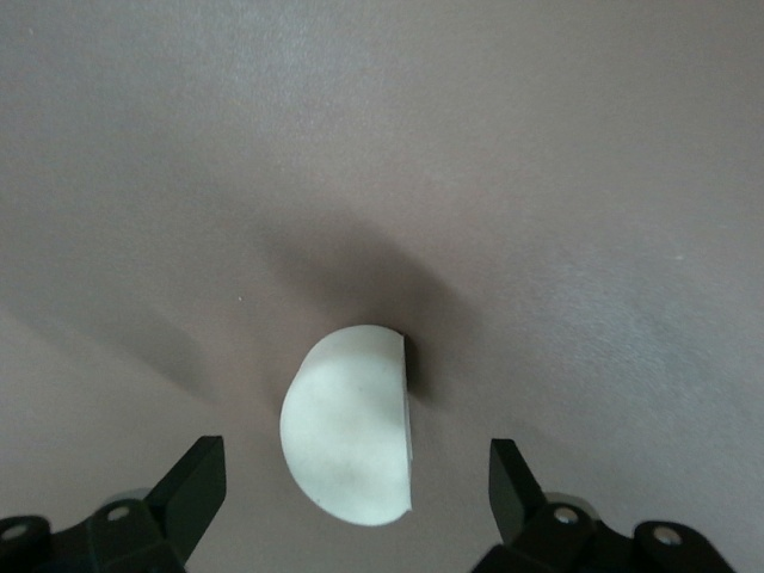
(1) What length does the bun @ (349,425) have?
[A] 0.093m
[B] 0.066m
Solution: B
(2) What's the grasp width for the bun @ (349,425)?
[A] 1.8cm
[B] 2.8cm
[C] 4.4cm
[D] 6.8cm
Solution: C
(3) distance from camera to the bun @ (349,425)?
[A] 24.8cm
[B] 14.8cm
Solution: B
